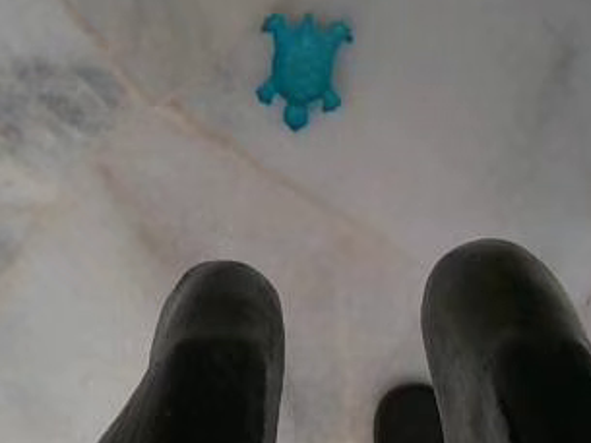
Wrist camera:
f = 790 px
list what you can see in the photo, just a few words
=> turtle toy, dark gripper fingers, marble-like surface
Distance of the point at <433, 2> from the lens?
=> 64.0 cm.
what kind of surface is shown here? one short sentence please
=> it's a pale, marble-like surface with brownish and grey veins.
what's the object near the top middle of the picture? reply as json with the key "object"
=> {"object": "turtle toy"}
Range to the point at <154, 146>?
=> 64.1 cm.
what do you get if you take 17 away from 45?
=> 28
Depth of the small blue turtle toy at pixel <303, 66> from the viewer?
=> 62.3 cm.
Compute the depth of the point at <97, 349> in camera coordinates.
=> 63.6 cm.
